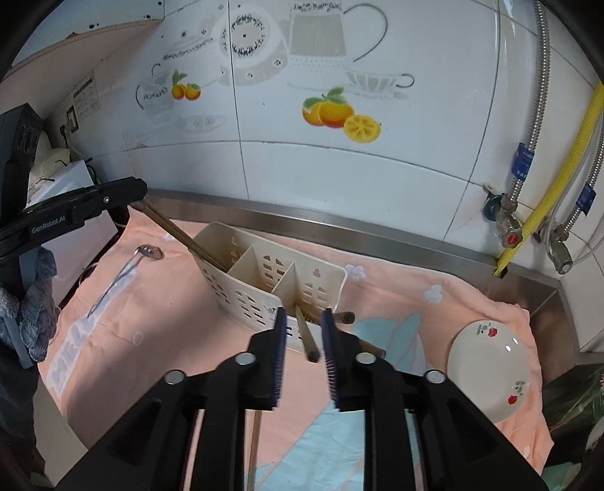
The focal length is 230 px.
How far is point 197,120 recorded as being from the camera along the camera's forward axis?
297 mm

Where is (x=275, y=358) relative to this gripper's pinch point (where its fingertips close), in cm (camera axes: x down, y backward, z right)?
(0.1, 4.9, -1.1)

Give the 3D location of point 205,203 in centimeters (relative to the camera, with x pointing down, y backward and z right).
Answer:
(-9.8, -39.5, -17.5)

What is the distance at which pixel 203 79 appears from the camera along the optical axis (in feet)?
0.79

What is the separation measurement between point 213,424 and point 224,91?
0.36 m

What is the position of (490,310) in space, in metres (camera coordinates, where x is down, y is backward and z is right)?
(0.093, -0.295, 0.325)

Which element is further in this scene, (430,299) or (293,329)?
(430,299)

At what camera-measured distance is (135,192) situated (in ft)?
0.48

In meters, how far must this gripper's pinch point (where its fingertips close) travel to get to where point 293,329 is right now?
0.15

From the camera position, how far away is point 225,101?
0.27m

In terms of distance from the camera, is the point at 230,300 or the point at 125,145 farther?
the point at 125,145

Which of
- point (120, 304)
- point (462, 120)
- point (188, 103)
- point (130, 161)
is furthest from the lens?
point (130, 161)

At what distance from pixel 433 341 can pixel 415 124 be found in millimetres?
322

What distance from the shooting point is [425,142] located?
0.23 metres

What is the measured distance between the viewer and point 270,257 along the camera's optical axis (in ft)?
0.97

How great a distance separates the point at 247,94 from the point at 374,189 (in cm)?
22.0

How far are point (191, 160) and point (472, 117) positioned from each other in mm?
437

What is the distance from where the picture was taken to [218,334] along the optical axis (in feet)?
1.11

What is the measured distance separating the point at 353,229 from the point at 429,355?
0.24 meters

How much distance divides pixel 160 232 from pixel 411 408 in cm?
58.1

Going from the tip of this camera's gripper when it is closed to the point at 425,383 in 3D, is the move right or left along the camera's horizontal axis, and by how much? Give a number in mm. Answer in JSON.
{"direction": "right", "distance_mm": 40}

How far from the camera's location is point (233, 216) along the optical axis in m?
0.39

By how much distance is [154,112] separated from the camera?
298 millimetres

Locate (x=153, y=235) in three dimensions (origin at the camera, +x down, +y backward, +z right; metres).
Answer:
(-0.053, -0.489, -0.367)

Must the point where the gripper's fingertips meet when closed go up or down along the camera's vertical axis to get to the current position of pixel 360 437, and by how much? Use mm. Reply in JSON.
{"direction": "down", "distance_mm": 202}

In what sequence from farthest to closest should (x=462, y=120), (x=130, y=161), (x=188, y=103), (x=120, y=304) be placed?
(x=130, y=161), (x=120, y=304), (x=188, y=103), (x=462, y=120)
